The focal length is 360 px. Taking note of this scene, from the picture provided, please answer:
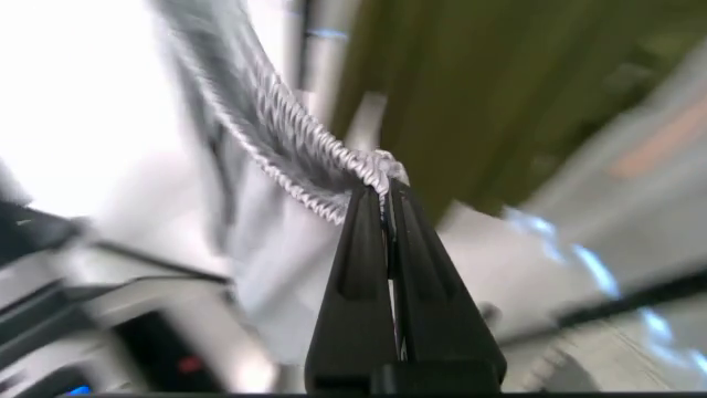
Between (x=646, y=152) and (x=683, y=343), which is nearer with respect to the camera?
(x=646, y=152)

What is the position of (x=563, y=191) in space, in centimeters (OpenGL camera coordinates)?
(69.2, 2.3, -114.5)

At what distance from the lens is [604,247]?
1.181 m

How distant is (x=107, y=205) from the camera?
105.0 cm

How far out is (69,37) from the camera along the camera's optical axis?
1.340 meters

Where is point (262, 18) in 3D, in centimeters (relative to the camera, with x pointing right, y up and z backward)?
(-40.2, 82.2, -161.1)

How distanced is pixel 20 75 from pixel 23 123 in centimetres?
22.1

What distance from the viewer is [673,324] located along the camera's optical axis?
1.128 metres

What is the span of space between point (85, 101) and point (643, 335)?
204.3cm

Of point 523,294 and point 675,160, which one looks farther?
point 523,294

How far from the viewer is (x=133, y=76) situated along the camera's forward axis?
1.311m

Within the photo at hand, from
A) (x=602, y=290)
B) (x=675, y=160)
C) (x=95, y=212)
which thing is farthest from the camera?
(x=602, y=290)

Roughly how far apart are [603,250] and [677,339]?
348mm

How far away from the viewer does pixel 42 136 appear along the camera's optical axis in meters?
1.114

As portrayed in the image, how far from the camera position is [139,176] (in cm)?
112.1

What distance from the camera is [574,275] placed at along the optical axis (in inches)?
48.42

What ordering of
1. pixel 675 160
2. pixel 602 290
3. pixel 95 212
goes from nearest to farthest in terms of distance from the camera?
pixel 675 160
pixel 95 212
pixel 602 290

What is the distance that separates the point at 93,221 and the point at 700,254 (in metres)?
1.708

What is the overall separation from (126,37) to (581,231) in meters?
1.839

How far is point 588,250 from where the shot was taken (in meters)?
1.234

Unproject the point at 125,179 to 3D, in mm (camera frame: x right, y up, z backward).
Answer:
(-706, 60, -1106)

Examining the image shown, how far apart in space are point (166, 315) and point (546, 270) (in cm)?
116.4

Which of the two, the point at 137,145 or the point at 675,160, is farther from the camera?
the point at 137,145
